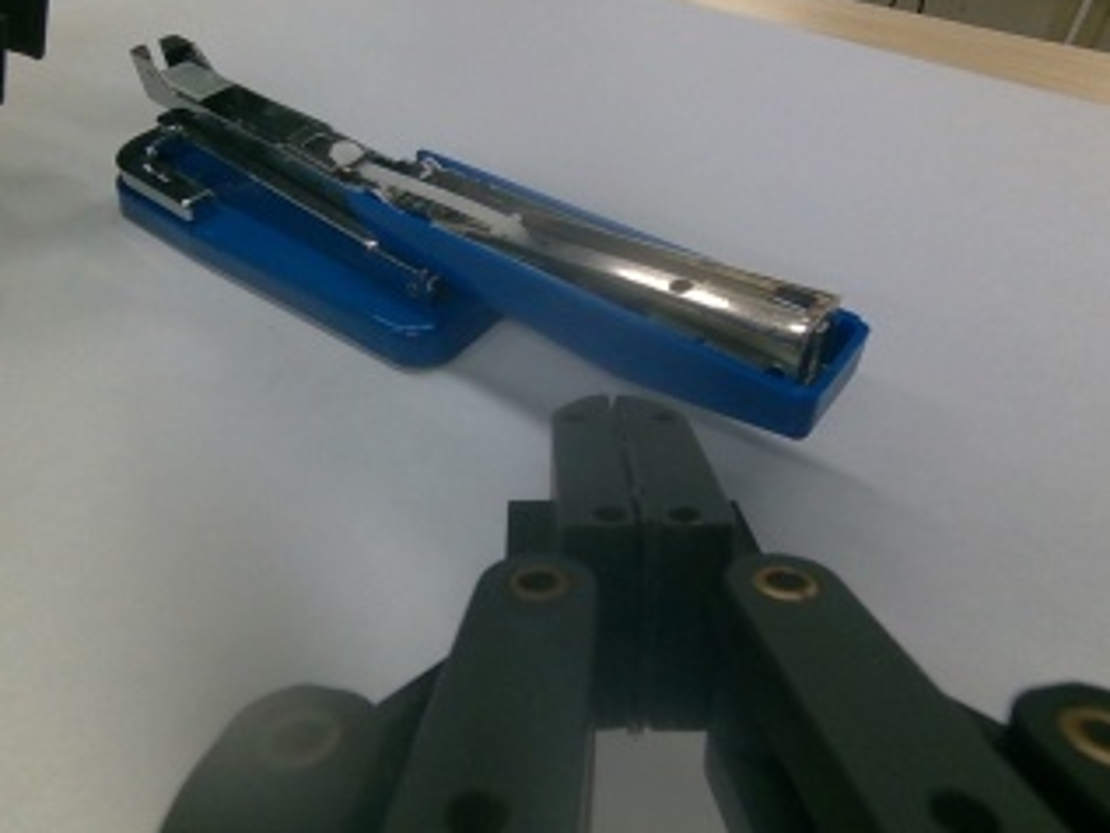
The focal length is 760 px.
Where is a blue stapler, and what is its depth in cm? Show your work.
Location: (404, 246)
Edge pixels: (434, 363), (506, 180)
Size in pixels = sqrt((506 - 434)^2 + (363 - 180)^2) = 197 px
True size ≈ 4.4 cm
Distance = focal length * true size / size in pixels = 760 * 4.4 / 197 = 17.0 cm
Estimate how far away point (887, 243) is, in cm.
20.3
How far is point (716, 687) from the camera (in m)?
0.073
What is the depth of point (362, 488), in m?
0.156
